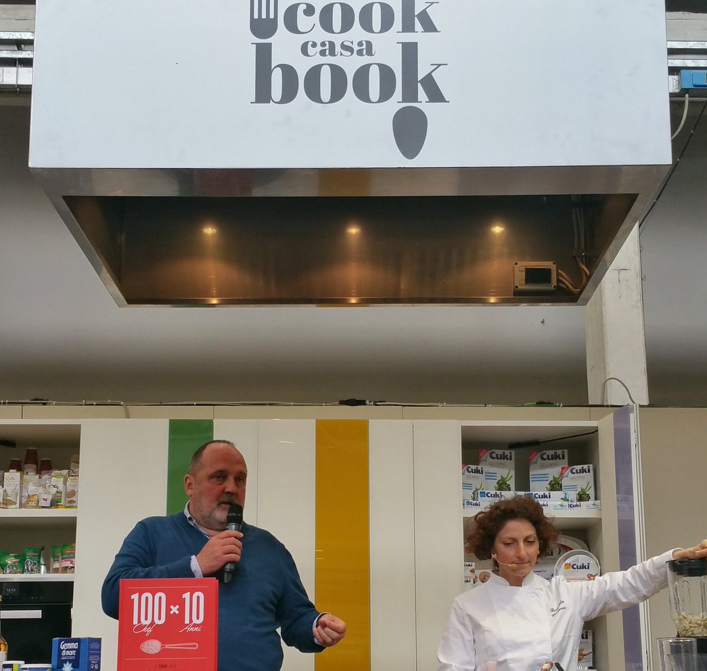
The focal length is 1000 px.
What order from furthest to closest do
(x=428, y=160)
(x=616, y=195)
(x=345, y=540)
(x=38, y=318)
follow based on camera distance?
1. (x=38, y=318)
2. (x=345, y=540)
3. (x=616, y=195)
4. (x=428, y=160)

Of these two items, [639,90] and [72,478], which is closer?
[639,90]

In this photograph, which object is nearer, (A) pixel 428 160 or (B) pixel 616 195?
(A) pixel 428 160

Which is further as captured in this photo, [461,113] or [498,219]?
[498,219]

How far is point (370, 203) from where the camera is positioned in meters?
2.60

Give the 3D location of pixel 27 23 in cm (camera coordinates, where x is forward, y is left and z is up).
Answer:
(451, 146, 140)

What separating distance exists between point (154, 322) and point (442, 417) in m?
1.63

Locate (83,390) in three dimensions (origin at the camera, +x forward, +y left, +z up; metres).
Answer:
(4.89, 1.32, -0.27)

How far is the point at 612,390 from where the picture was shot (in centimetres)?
465

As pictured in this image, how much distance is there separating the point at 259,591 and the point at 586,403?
8.93ft

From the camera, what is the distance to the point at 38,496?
13.3 ft

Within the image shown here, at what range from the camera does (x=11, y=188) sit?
5.04 metres

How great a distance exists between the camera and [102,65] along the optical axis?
1.92 metres

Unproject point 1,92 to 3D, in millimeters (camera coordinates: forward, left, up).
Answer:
(4934, 1731, 1196)

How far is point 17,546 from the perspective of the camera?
4421 millimetres

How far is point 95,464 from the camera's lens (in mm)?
3958

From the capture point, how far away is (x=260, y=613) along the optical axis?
267 centimetres

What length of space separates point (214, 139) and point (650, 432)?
10.0 feet

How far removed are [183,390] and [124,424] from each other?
3.01 ft

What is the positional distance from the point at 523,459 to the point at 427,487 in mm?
718

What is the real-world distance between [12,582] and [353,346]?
1.93m

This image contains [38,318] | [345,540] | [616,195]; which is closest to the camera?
[616,195]

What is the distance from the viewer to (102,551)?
12.7ft
